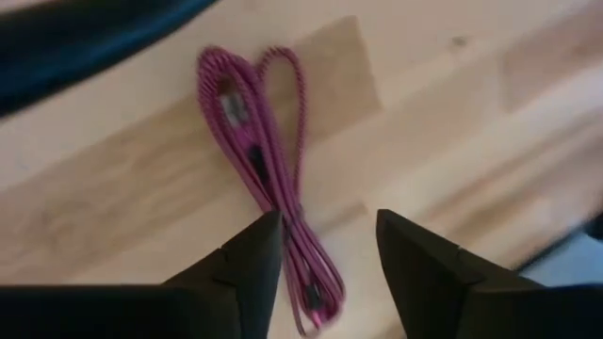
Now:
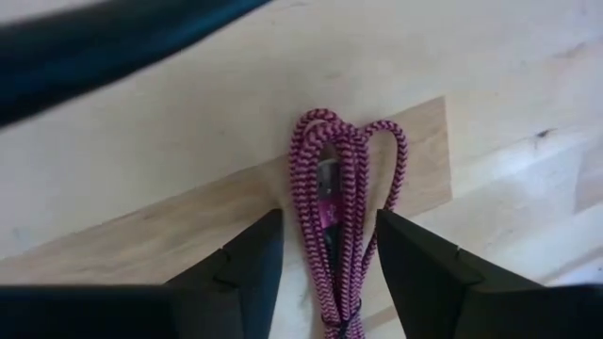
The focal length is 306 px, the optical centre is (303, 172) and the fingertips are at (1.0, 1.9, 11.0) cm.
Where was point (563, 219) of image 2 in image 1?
[490, 122]
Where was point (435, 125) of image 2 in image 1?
[351, 41]
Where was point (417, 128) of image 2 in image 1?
[333, 44]
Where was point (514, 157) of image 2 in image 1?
[436, 66]
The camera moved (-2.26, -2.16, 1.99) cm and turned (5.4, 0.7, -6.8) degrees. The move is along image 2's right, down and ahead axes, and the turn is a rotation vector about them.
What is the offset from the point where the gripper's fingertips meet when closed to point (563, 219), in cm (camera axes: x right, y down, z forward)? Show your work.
Same point in image 1: (490, 122)
Lens distortion: small
With the camera's turn undone = (490, 122) rotated by (-5.4, -0.7, 6.8) degrees = (486, 173)
Disparity in x = 486 − 563 = -77 px
Pixels from centre = 486 − 303 = 183 px
Depth = (focal length × move right − pixels from centre × move ahead) / disparity = (306 × (-2.26) − 183 × 1.99) / (-77) = (-691.56 − 364.17) / (-77) = -1055.73 / (-77) = 13.7 cm
Right of the camera ≈ 11.8 cm
Down from the camera ≈ 2.2 cm
Offset = (right, down, depth) − fingertips = (11.8, 2.2, 13.7) − (1.0, 1.9, 11.0) = (10.8, 0.3, 2.7) cm
Would the fingertips close on that exact spot? no
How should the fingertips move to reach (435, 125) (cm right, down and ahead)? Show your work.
Same point in image 1: (351, 41)
Lens distortion: small
With the camera's turn undone = (351, 41) rotated by (-5.4, -0.7, 6.8) degrees = (359, 80)
Disparity in x = 359 − 435 = -76 px
Pixels from centre = 359 − 303 = 56 px
Depth = (focal length × move right − pixels from centre × move ahead) / disparity = (306 × (-2.26) − 56 × 1.99) / (-76) = (-691.56 − 111.44) / (-76) = -803 / (-76) = 10.6 cm
Right of the camera = (x − centre x) × depth / focal length = (435 − 303) × 10.6 / 306 = 4.6 cm
Down from the camera = (y − centre y) × depth / focal length = (125 − 172) × 10.6 / 306 = -1.6 cm
Offset = (right, down, depth) − fingertips = (4.6, -1.6, 10.6) − (1.0, 1.9, 11.0) = (3.6, -3.5, -0.4) cm
Would the fingertips close on that exact spot? no
